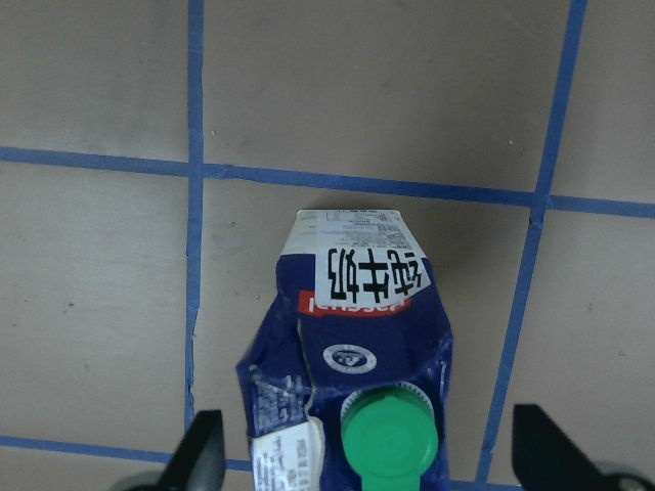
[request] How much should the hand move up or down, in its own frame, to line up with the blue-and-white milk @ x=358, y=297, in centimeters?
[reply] up by 3.1
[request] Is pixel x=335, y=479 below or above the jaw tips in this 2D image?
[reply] Below
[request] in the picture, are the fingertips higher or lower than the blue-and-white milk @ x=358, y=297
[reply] Lower
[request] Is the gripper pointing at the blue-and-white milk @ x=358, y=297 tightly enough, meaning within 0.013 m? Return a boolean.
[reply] False
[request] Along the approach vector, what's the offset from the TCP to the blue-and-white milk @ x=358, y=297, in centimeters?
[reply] 4.3
